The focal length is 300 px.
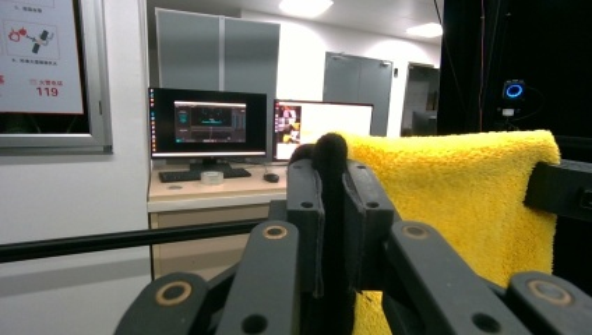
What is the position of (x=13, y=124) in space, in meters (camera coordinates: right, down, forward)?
(-0.888, -0.134, 0.943)

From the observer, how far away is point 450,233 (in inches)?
6.12

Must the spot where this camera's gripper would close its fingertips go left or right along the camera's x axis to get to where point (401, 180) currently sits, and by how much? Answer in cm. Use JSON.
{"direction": "right", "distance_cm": 4.0}

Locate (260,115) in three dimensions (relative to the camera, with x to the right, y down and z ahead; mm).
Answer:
(-201, -294, 1695)

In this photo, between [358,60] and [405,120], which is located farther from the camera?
[405,120]

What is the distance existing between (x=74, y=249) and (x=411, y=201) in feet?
3.165

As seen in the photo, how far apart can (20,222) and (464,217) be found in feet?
4.345

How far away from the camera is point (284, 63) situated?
4.630 meters

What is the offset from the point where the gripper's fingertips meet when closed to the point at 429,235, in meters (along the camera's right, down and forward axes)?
(0.021, 0.008, -0.044)

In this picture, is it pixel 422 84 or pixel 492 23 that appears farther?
pixel 422 84

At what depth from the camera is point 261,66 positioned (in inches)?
72.97

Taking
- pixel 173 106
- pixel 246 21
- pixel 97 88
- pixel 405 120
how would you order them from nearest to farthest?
pixel 97 88
pixel 173 106
pixel 246 21
pixel 405 120

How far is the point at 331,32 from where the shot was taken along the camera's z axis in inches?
192.08

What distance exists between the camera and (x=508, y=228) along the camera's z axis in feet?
0.522

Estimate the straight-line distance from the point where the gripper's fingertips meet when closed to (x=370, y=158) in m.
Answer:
0.033

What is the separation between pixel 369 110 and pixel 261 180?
80.7 cm

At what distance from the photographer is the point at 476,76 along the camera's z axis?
1.284 m

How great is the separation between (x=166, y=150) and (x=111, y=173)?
1.505 feet

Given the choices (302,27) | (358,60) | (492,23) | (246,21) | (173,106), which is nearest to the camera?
(492,23)

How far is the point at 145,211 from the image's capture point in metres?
1.153

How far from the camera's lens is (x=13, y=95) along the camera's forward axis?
3.036 ft

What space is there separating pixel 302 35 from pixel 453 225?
4.972 metres

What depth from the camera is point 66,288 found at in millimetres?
1098

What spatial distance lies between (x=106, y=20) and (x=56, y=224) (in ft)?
2.351

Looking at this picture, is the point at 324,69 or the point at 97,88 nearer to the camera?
the point at 97,88

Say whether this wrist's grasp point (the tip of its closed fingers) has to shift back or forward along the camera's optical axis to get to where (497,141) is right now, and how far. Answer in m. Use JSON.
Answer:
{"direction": "forward", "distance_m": 0.037}

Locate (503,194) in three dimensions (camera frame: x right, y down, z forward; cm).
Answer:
(10.7, 1.4, 15.5)
